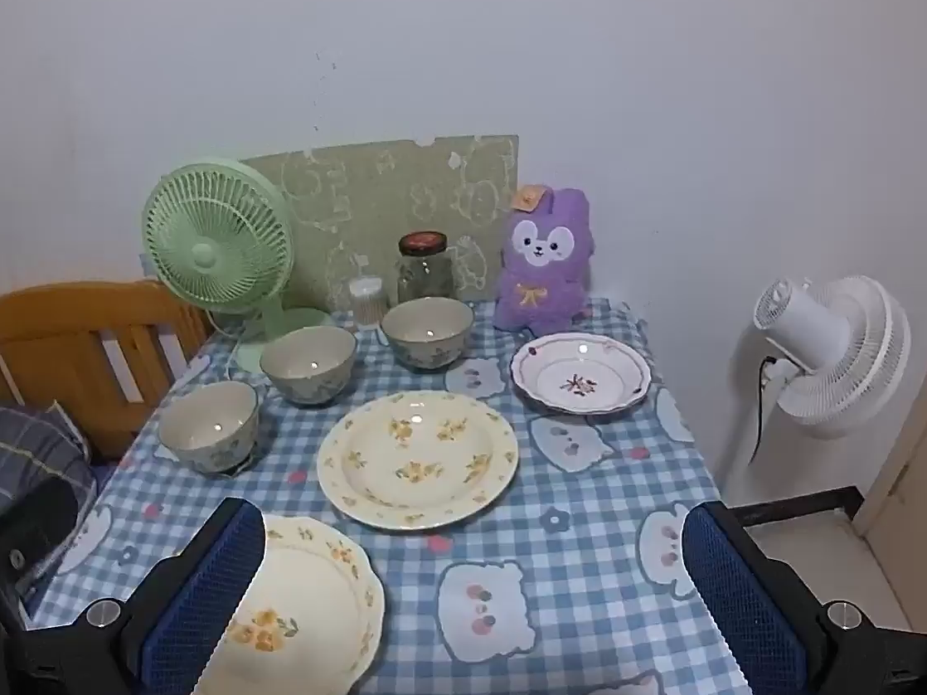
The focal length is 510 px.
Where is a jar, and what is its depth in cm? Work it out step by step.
Position in the image: (427, 266)
Edges: (420, 232), (426, 296)
Apparent size = √((426 - 420)² + (296 - 232)²) = 64 px
True size ≈ 9.6 cm
Distance from the camera = focal length × true size / apparent size = 510 × 9.6 / 64 = 76.5 cm
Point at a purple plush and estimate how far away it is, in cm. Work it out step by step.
Position in the image: (547, 251)
Edges: (503, 254), (586, 266)
Apparent size = √((586 - 503)² + (266 - 254)²) = 84 px
True size ≈ 12.2 cm
Distance from the camera = focal length × true size / apparent size = 510 × 12.2 / 84 = 74.1 cm
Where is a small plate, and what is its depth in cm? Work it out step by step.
Position in the image: (414, 461)
Edges: (317, 461), (517, 461)
Apparent size = 517 - 317 = 200 px
True size ≈ 20.4 cm
Distance from the camera = focal length × true size / apparent size = 510 × 20.4 / 200 = 52.0 cm
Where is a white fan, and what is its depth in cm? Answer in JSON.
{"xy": [842, 337], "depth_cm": 65.5}
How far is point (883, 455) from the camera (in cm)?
106.1
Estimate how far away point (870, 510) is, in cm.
107.7
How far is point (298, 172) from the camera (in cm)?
72.4
